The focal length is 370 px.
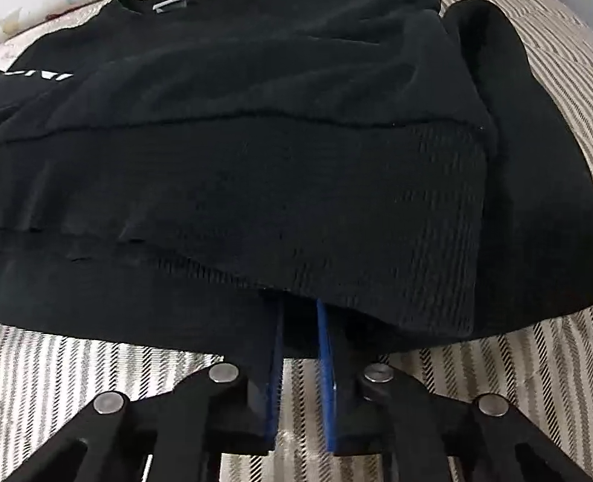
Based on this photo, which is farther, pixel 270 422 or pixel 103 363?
pixel 103 363

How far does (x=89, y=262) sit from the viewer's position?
144mm

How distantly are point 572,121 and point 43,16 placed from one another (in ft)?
2.419

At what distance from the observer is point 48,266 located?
5.80 inches

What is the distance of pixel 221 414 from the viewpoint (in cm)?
7.4

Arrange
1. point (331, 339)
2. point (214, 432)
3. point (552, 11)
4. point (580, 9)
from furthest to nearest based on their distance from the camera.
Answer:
point (580, 9) > point (552, 11) > point (331, 339) > point (214, 432)

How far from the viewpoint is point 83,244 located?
0.143m

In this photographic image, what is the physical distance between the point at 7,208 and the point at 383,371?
183 mm

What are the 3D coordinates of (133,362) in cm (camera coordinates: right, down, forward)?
(-6.9, 5.3, 14.3)

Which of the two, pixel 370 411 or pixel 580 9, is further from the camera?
pixel 580 9

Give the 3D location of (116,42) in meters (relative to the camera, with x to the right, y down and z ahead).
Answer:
(-0.180, -0.192, 0.298)

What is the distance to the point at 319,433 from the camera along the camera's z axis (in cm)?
12.4

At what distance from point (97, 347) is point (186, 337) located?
0.176 feet

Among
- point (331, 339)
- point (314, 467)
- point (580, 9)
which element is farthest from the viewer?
point (580, 9)

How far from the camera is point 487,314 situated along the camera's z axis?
115mm

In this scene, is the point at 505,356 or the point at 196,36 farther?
the point at 196,36

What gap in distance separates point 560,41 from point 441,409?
0.334 metres

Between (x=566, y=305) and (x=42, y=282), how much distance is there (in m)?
0.224

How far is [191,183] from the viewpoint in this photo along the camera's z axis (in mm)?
128

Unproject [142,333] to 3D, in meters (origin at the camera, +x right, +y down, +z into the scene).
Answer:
(-0.061, 0.037, 0.136)

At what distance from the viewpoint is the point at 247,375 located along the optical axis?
83mm

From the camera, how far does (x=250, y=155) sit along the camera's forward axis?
0.129 metres

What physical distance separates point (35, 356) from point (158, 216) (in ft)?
0.360
